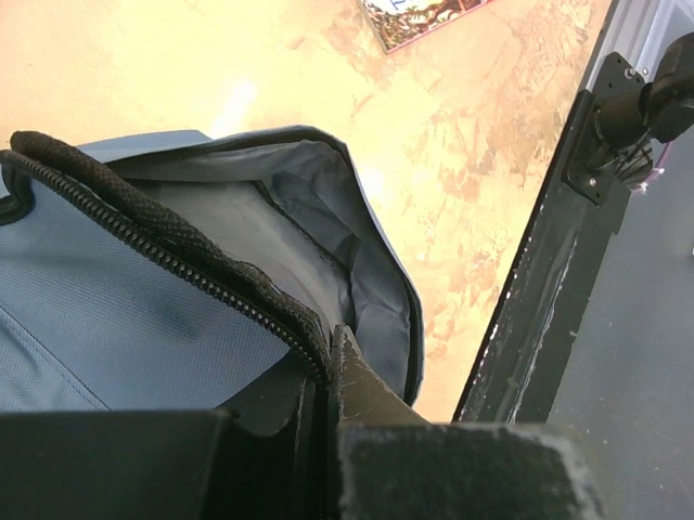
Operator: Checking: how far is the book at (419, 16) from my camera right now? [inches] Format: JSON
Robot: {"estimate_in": 17.1}
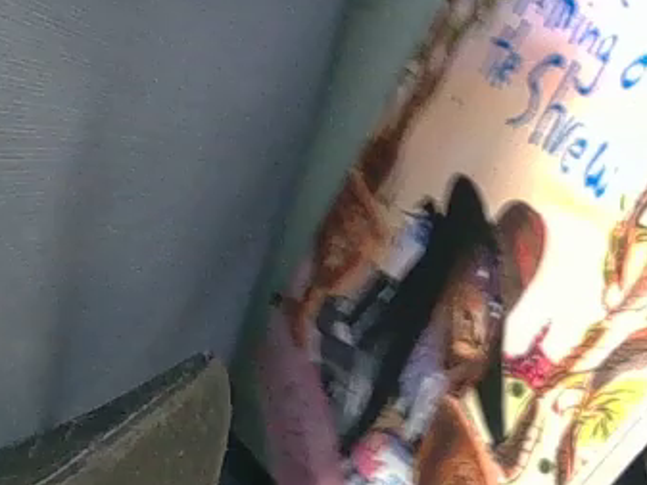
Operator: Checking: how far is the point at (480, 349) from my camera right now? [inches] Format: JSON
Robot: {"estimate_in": 6.1}
